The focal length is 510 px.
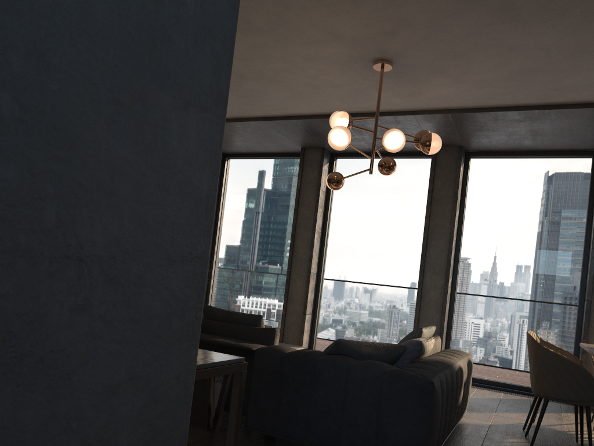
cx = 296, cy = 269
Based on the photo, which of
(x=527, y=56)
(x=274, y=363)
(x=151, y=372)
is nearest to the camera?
(x=151, y=372)

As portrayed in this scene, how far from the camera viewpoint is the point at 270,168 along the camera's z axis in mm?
8051

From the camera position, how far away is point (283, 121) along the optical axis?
6.38 metres

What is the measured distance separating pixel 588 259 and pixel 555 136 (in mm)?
1501

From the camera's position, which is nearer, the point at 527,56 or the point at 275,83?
the point at 527,56

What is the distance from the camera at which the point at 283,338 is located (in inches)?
293

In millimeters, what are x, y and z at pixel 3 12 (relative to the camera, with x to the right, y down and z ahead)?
(-277, -243, 485)

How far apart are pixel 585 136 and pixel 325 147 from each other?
10.7ft

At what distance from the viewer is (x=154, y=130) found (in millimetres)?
680

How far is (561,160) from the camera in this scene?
6313 millimetres

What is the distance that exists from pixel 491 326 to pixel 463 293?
532 mm

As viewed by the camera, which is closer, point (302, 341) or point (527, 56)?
point (527, 56)

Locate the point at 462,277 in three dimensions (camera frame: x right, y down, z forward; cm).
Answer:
(217, 10, 670)

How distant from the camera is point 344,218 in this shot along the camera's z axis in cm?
746

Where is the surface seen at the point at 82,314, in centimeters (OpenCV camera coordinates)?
(-25, 5, 60)

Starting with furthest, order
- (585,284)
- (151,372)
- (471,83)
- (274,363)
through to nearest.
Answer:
(585,284) → (471,83) → (274,363) → (151,372)

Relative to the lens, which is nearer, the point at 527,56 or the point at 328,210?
the point at 527,56

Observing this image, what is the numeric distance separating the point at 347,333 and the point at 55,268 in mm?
6881

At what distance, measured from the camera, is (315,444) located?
301 cm

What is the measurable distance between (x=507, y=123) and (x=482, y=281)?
201cm

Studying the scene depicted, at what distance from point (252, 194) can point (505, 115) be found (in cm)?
405

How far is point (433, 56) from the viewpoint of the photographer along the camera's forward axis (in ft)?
14.2

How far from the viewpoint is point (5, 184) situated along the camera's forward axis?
0.50m
